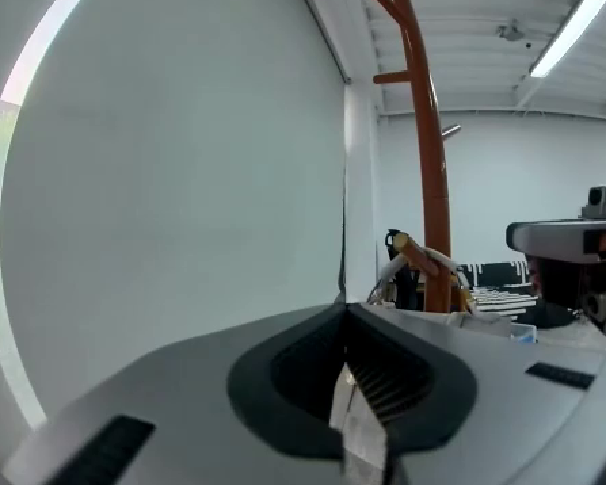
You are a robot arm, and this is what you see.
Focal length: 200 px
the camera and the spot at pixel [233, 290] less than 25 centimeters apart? no
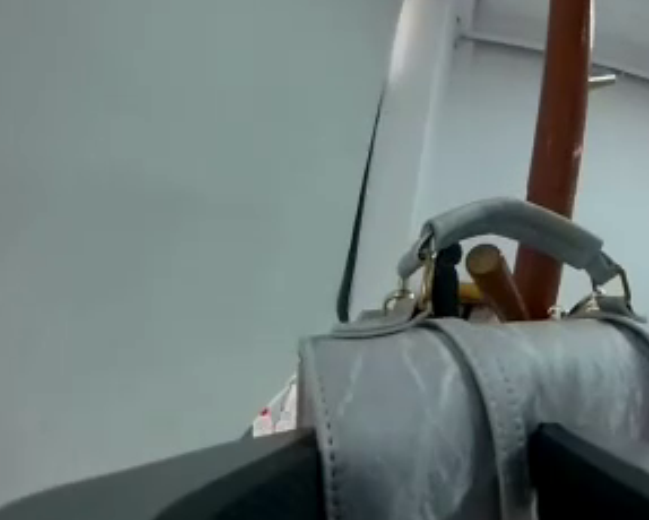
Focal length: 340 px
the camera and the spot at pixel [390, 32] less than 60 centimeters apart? no
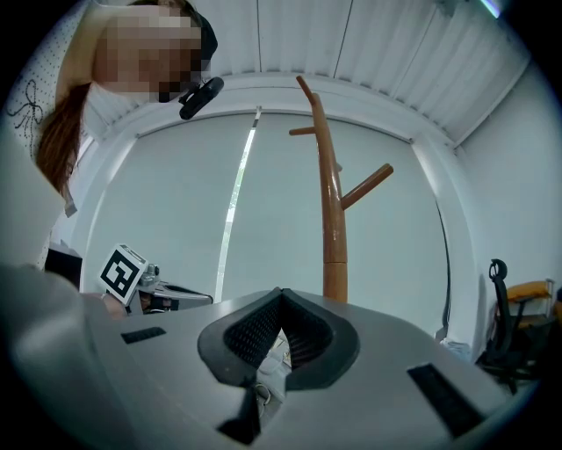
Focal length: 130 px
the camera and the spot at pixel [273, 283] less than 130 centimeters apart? yes
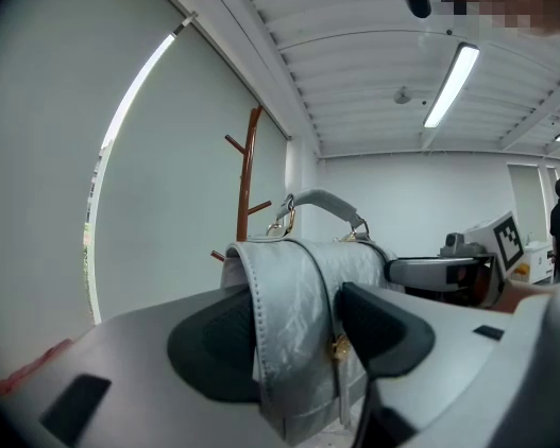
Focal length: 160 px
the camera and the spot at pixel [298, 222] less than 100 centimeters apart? no
